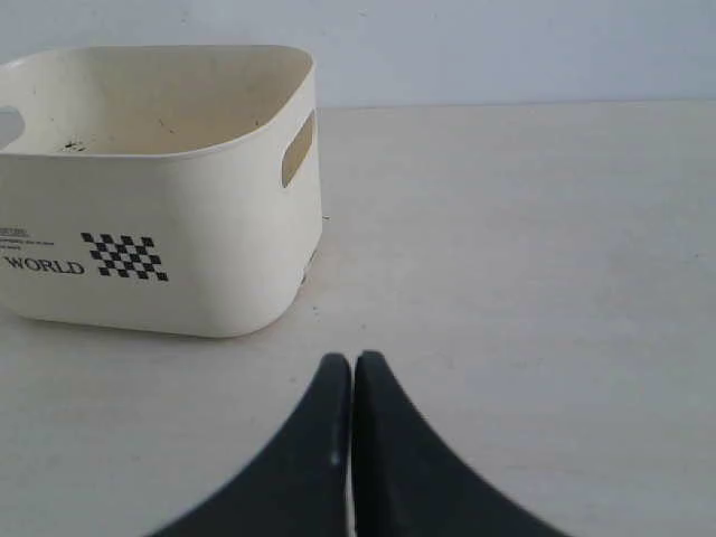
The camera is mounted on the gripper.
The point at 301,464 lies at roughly 7.6 centimetres from the camera.
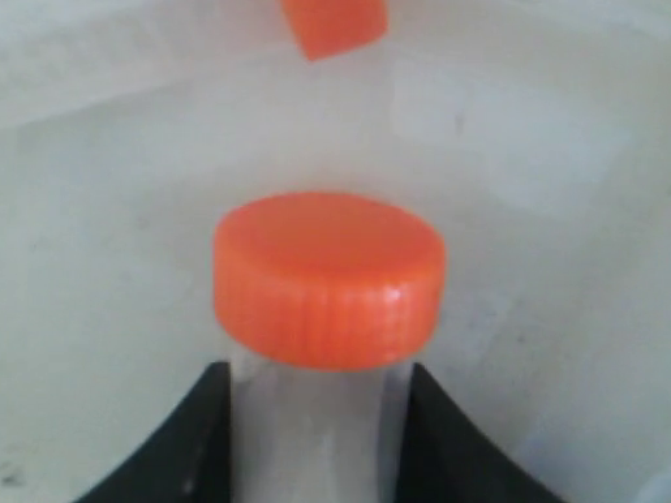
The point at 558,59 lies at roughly 11.0 centimetres from the camera.
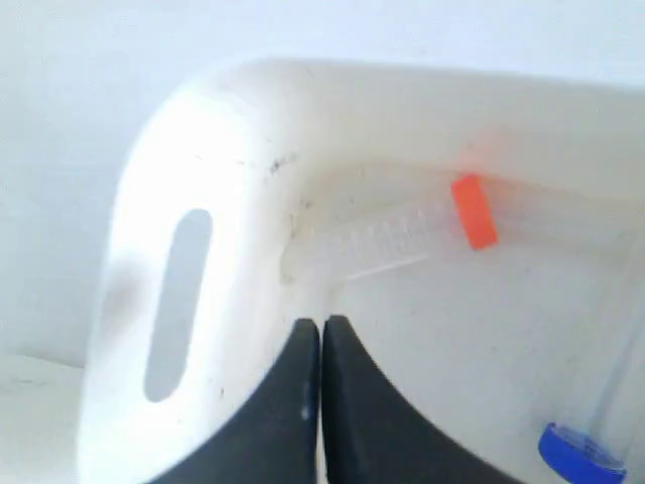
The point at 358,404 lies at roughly 8.0 centimetres from the camera.
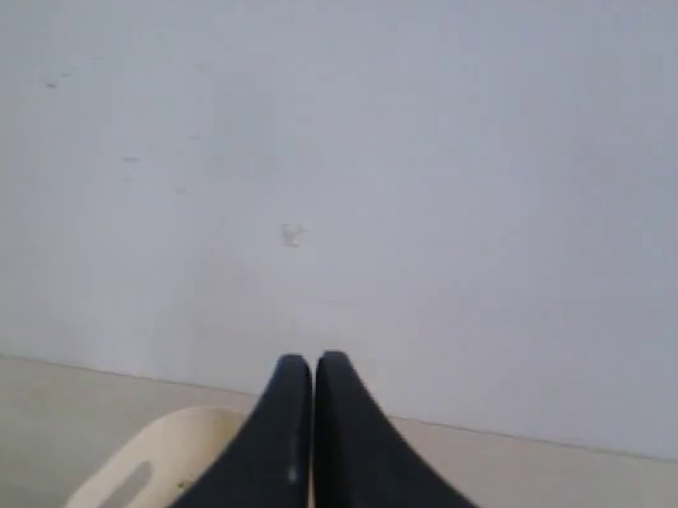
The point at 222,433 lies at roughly 57.8 centimetres from the camera.
